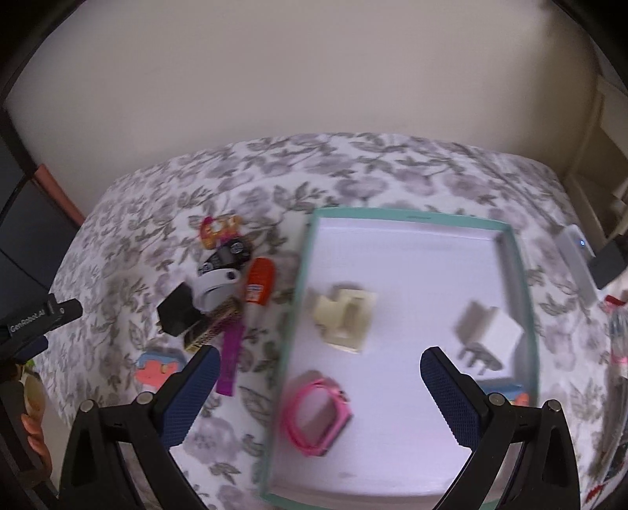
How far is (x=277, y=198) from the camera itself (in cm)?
32.8

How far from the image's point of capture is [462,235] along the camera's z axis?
0.244 m

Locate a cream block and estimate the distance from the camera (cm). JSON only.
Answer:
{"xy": [345, 318], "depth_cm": 20.0}

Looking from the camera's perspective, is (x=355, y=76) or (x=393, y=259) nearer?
(x=393, y=259)

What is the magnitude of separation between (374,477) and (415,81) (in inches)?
20.98

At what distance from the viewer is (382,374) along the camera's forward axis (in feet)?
0.638

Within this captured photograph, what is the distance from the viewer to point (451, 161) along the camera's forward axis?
31.5 cm

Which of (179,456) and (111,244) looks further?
(111,244)

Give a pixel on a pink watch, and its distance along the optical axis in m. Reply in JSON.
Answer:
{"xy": [318, 416], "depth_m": 0.185}

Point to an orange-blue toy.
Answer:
(506, 392)

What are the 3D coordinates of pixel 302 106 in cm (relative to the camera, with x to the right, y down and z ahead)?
(-3.0, -32.1, 37.6)

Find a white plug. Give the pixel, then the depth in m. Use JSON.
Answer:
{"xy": [495, 337], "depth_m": 0.162}

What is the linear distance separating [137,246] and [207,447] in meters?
0.361

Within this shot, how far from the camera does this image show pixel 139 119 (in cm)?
41.0

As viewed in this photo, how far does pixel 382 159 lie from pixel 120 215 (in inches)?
23.48

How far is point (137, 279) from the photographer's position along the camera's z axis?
31.0 cm

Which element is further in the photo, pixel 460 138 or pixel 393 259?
pixel 460 138

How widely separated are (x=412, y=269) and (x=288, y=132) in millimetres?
379

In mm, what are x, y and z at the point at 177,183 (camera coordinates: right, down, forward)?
(-302, -198, 424)

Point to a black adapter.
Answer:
[608,263]

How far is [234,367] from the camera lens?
8.57 inches

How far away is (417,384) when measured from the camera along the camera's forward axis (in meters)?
0.183
